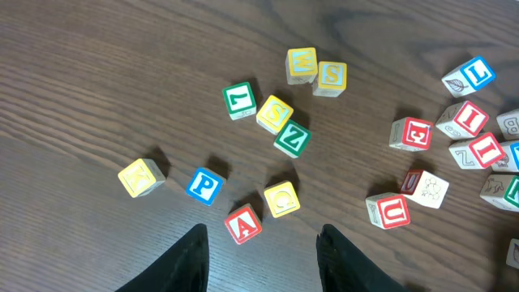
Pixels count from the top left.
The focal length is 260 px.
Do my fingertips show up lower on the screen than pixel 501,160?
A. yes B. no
A.
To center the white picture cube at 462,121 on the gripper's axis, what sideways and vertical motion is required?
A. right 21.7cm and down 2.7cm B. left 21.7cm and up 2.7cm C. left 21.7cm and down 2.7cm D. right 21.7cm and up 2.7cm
A.
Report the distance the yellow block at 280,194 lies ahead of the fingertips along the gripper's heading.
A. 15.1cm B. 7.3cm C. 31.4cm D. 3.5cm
A.
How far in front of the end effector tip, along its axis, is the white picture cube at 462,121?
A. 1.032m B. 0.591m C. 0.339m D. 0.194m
D.
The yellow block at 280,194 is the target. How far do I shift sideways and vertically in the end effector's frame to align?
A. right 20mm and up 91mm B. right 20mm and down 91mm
B.
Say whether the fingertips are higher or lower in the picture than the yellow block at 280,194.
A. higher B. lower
B.
